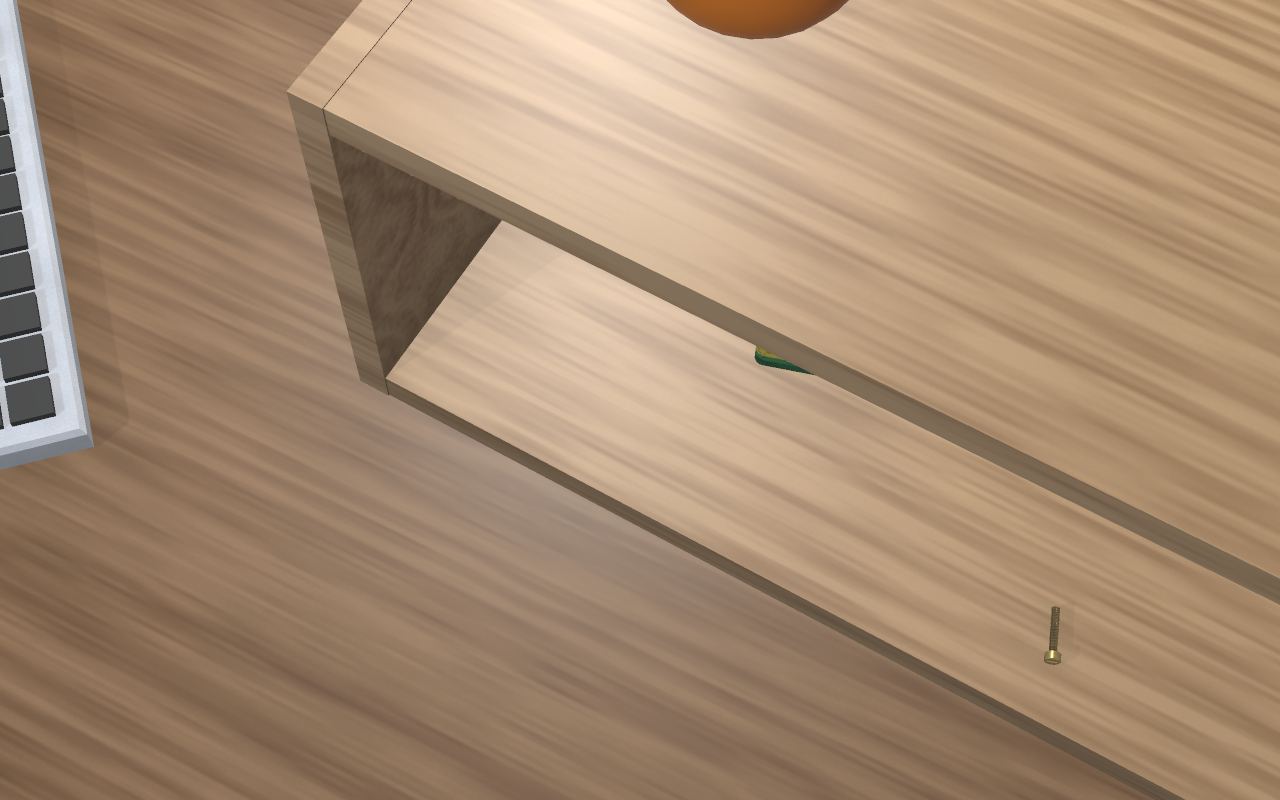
distance from the point at (x=781, y=402) to the bolt near (x=1053, y=642) = 13.2 cm
range the point at (x=496, y=130) to the point at (x=205, y=364) = 21.6 cm
the point at (x=922, y=647)–the point at (x=1151, y=551) distance = 9.2 cm
the point at (x=169, y=456) → the point at (x=470, y=217) length = 14.3 cm
